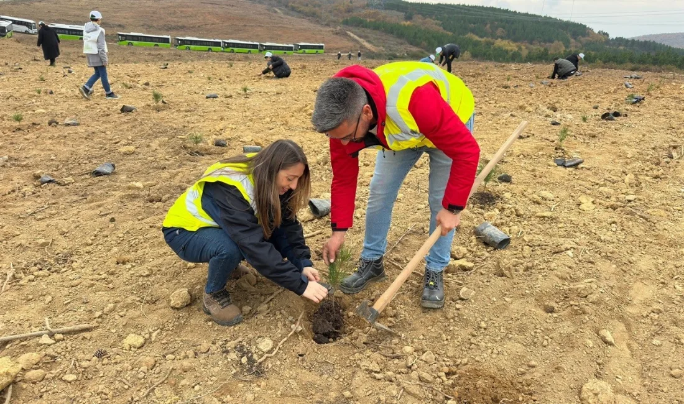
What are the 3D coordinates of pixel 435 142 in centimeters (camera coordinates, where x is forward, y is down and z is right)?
(217, -30, 47)

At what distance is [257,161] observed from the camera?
92.7 inches

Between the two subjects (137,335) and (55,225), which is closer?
(137,335)

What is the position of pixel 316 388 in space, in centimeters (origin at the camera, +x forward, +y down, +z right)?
(223, 96, -13)

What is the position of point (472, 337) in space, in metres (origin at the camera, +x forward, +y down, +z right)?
(2.58, 0.81, 0.78)

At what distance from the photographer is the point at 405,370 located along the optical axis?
2.35 metres

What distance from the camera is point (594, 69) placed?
15211mm

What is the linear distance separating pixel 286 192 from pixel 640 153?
189 inches

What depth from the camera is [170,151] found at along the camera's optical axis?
17.1 ft

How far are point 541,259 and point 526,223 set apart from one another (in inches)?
22.0

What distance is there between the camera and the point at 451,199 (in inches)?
90.5

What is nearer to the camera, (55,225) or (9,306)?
(9,306)

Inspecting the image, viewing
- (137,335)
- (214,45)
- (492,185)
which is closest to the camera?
(137,335)

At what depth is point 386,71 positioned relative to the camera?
217cm

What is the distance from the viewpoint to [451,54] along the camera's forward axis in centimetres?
1230

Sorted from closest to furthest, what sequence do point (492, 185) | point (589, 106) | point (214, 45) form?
point (492, 185) < point (589, 106) < point (214, 45)

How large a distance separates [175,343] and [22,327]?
0.87 m

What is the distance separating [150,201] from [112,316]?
162cm

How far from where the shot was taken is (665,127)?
6.30 meters

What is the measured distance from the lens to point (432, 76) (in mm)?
2211

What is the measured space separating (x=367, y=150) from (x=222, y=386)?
3930 mm

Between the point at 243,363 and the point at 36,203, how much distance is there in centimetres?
283

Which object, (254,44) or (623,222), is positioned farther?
(254,44)
